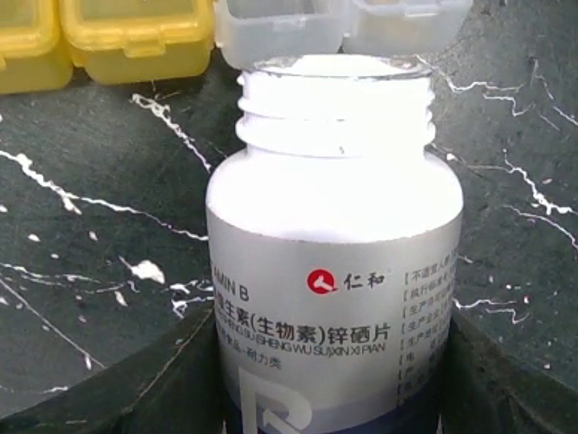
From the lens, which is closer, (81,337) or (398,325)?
(398,325)

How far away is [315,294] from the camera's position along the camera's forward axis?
0.322ft

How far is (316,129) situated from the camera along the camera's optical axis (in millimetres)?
95

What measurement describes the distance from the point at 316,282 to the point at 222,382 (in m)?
0.041

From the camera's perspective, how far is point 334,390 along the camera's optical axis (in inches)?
4.12

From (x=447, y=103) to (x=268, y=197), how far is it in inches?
3.72

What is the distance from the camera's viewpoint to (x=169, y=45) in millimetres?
122

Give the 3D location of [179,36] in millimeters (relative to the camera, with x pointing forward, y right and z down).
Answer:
(120, -21, -36)

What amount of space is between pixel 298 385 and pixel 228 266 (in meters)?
0.025

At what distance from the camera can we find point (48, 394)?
172 mm

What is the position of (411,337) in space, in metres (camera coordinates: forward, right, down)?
(0.105, 0.022, 0.022)

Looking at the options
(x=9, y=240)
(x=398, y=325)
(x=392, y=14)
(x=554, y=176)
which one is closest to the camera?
(x=398, y=325)

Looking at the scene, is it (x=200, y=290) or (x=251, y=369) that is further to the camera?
(x=200, y=290)

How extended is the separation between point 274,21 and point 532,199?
10.8cm

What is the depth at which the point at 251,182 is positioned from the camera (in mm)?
102

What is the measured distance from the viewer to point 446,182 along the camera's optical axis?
106 millimetres

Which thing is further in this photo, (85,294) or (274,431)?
(85,294)

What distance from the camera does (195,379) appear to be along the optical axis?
11.1 cm

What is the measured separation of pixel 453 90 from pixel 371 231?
93 mm

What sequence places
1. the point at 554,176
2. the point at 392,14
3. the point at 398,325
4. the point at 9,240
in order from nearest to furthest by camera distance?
the point at 398,325, the point at 392,14, the point at 9,240, the point at 554,176

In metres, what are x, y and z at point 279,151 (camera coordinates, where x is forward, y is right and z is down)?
(0.098, -0.001, -0.011)

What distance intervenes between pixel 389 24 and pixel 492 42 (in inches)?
1.79

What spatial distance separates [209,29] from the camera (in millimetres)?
122
